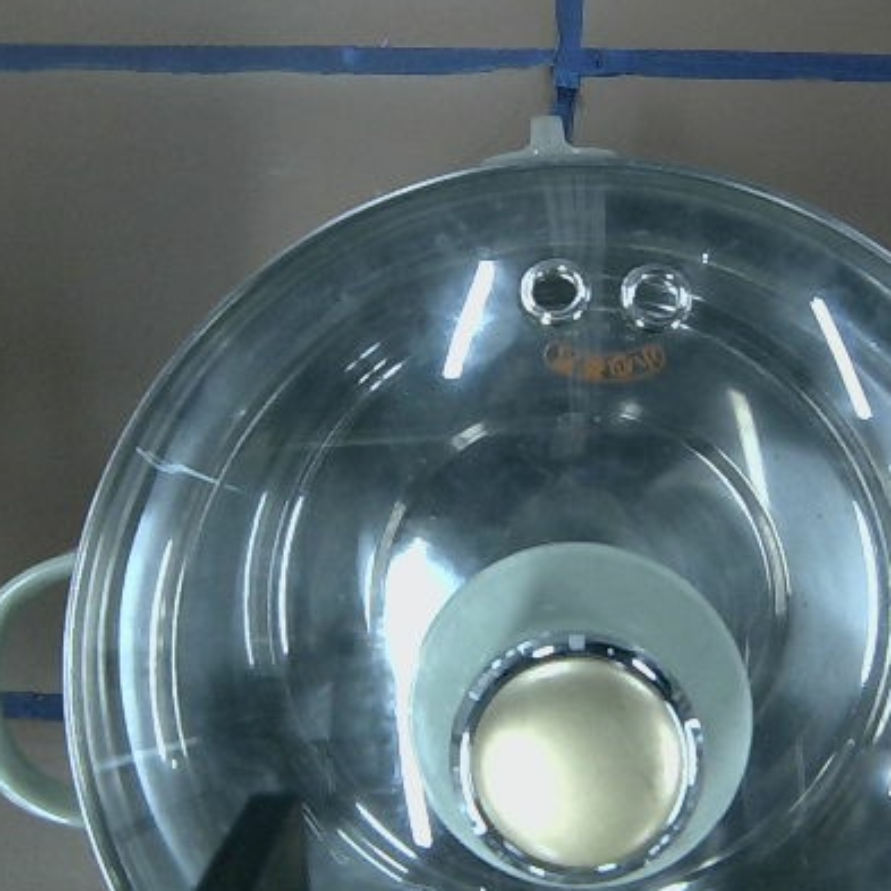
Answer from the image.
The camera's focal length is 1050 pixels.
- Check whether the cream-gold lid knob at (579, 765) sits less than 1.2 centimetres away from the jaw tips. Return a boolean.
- false
